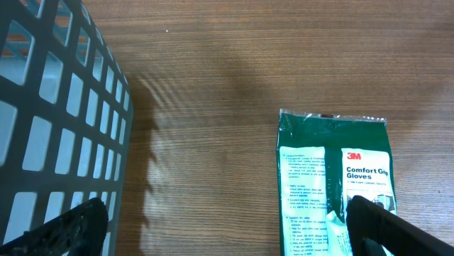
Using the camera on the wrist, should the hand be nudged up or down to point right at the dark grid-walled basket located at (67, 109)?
up
